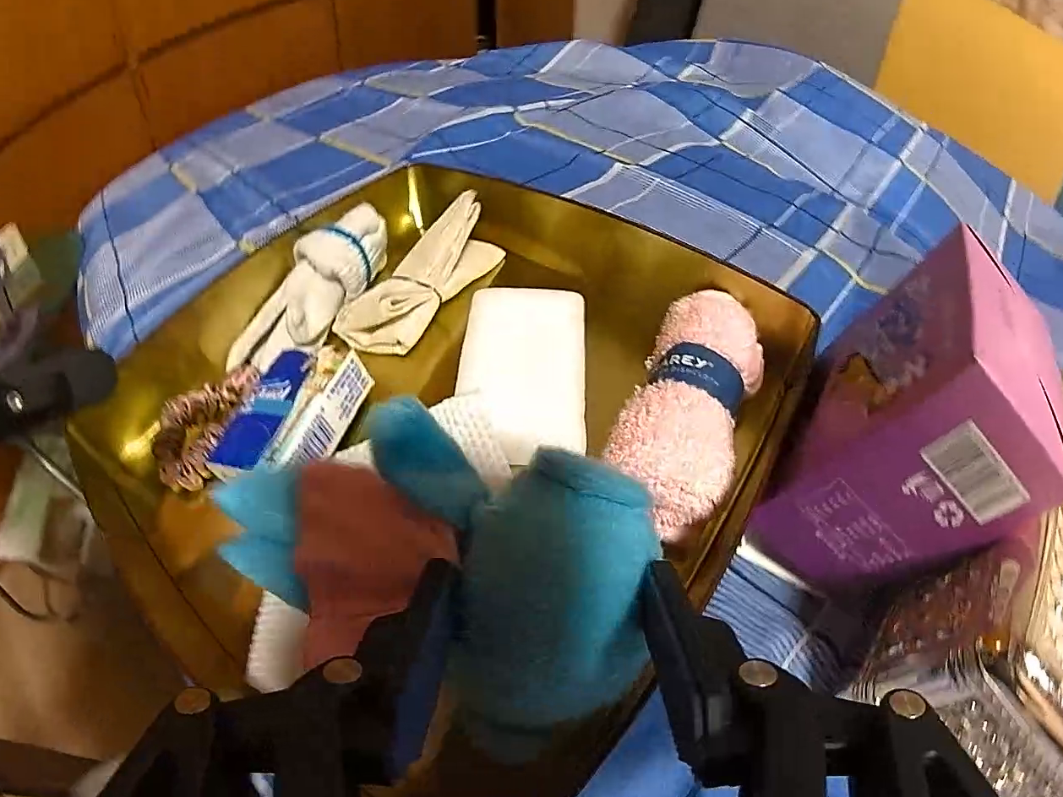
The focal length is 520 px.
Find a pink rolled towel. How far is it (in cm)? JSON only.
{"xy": [688, 410], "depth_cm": 19.6}
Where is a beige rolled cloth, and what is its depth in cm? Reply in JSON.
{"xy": [417, 292], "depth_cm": 25.2}
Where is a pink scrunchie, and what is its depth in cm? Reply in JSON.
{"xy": [189, 436], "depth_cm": 21.4}
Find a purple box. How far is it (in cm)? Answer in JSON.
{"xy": [933, 436], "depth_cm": 10.9}
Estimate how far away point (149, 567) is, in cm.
17.0
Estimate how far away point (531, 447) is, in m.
0.206
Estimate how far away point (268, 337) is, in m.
0.249
